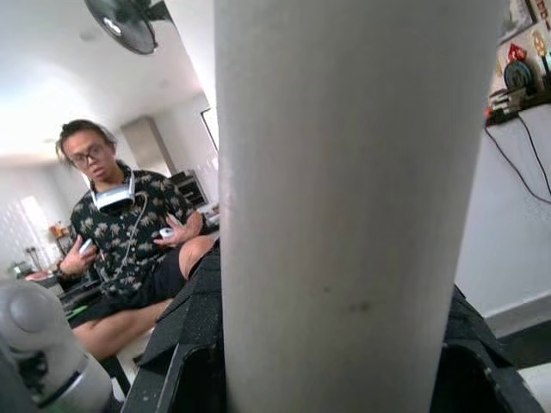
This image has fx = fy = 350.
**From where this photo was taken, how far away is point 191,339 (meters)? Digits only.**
0.061

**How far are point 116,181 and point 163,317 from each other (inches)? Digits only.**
58.0

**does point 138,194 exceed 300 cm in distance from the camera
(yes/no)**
No.

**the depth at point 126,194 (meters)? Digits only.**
1.369

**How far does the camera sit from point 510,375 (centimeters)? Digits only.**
6.1

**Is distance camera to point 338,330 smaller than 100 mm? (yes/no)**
Yes.

